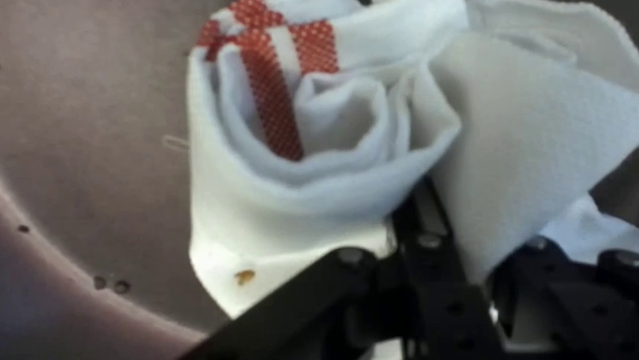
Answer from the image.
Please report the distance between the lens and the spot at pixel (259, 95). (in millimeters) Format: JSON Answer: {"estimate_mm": 148}
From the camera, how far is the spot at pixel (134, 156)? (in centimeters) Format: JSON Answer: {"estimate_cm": 18.3}
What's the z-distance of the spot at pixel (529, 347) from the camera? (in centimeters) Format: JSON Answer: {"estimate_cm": 10.5}
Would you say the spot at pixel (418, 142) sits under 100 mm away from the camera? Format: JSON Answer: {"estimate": false}
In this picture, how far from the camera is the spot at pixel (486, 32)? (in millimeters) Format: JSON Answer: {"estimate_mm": 152}
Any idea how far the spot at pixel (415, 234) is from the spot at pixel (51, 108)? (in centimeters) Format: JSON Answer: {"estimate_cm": 12.0}
